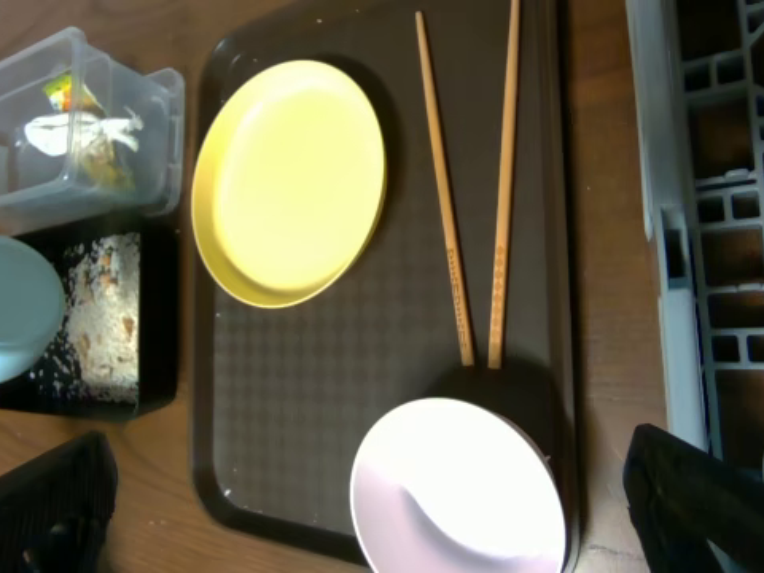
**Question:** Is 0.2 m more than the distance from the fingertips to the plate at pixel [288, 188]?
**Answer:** Nope

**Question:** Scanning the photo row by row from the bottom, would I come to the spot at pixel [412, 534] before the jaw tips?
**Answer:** Yep

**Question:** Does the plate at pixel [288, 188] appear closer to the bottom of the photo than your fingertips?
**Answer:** Nope

